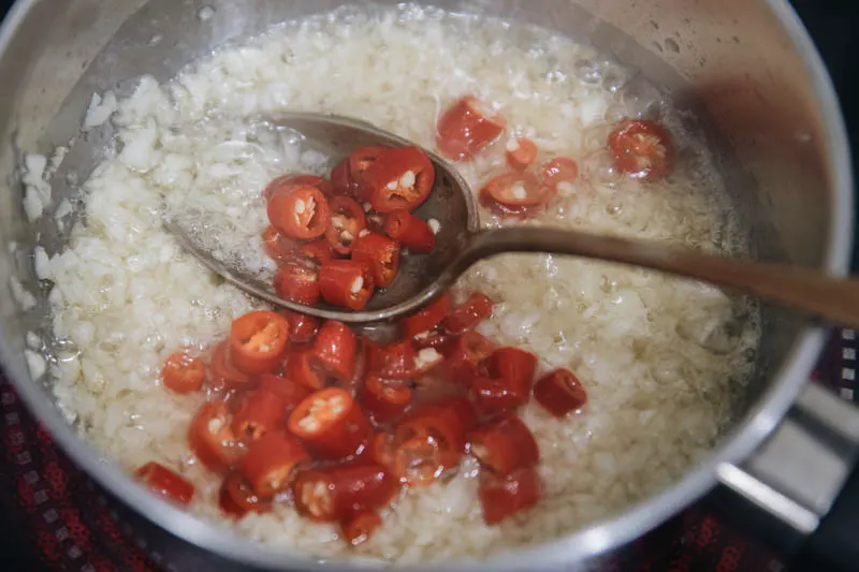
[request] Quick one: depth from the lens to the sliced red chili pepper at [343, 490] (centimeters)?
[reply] 23.9
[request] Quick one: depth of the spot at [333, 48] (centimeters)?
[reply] 31.1
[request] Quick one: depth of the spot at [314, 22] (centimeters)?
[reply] 31.6
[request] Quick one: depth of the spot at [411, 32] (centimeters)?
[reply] 31.4
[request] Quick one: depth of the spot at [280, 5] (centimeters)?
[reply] 31.2
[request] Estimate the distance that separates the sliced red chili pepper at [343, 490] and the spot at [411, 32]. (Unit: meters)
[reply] 0.133
